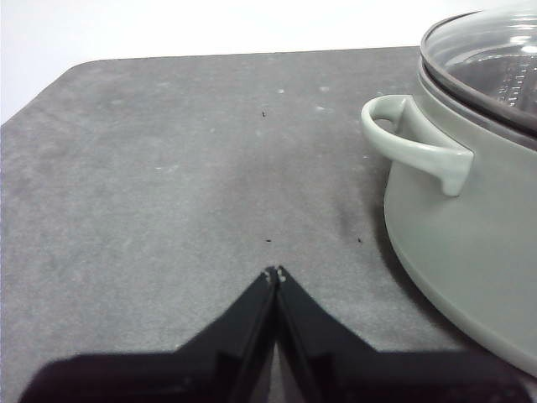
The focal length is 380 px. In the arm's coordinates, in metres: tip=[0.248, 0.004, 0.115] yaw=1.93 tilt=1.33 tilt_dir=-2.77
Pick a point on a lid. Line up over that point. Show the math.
Lid: at (498, 75)
Spot straight below the gripper: below the picture
Gap right in the picture ≈ 0.170 m
Gap up in the picture ≈ 0.199 m
Picture right, in the arm's axes = (cos(yaw), sin(yaw)) = (cos(1.93), sin(1.93)) = (-0.352, 0.936)
Picture up, in the arm's axes = (-sin(yaw), cos(yaw)) = (-0.936, -0.352)
Move = gap right × picture right + gap up × picture up = 0.170 × (-0.352, 0.936) + 0.199 × (-0.936, -0.352) = (-0.246, 0.089) m
New position = tip + move = (0.248, 0.004) + (-0.246, 0.089) = (0.002, 0.093) m
Distance to move = √((-0.246)² + 0.089²) = 0.262 m
Lined up already (within 0.02 m)? 0.262 ≥ 0.02, so no
